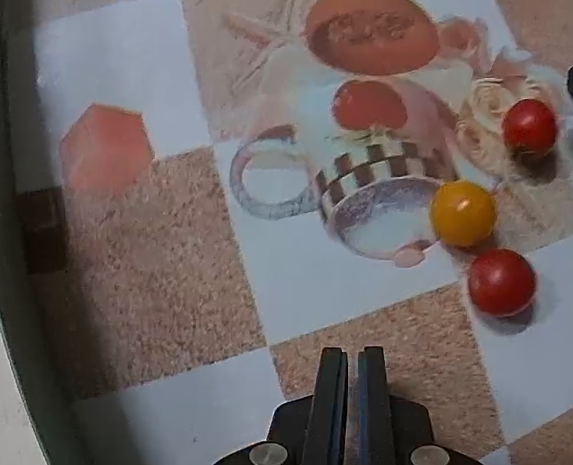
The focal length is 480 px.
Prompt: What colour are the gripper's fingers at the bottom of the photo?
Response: Black

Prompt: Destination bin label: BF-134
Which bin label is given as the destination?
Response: The destination bin label is BF-134.

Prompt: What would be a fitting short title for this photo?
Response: Gripper approaching small tomatoes

Prompt: What's the depth of the red tomato near (501, 282) in this frame? Measure in cm. Leave out the unit.
Response: 13.7

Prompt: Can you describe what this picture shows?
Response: A black gripper is over a patterned surface with a printed cup design and brown and white checks, where a few small round tomato-like items are lying.

Prompt: Depth of the point at (269, 311) from the viewer? Measure in cm. Leave out the unit.
Response: 14.3

Prompt: i need the depth for the yellow tomato near (463, 212)
Measure in cm. Leave out the unit.
Response: 14.1

